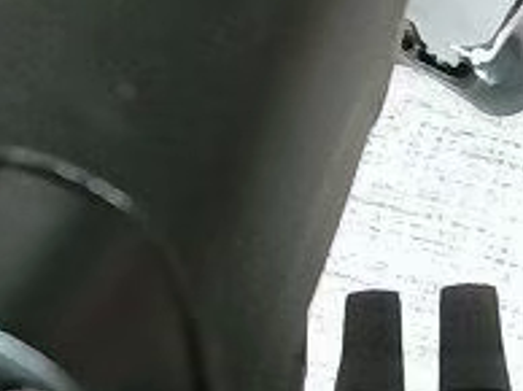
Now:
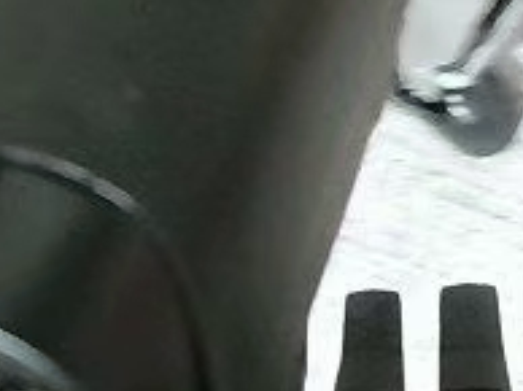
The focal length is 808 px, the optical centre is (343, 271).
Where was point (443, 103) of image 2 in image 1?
[469, 66]
